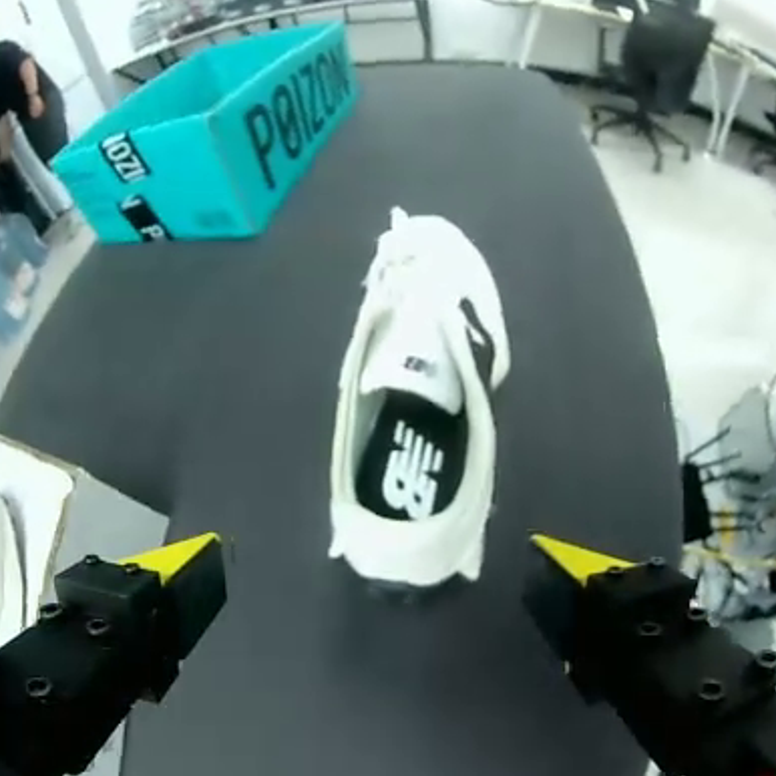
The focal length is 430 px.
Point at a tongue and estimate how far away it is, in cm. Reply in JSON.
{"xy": [409, 360], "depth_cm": 22.5}
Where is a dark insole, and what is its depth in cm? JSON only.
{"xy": [413, 455], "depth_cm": 24.9}
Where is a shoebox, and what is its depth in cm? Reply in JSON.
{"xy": [200, 157], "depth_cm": 34.6}
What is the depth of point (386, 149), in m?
0.51
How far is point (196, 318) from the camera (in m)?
0.38
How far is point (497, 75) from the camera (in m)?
0.67
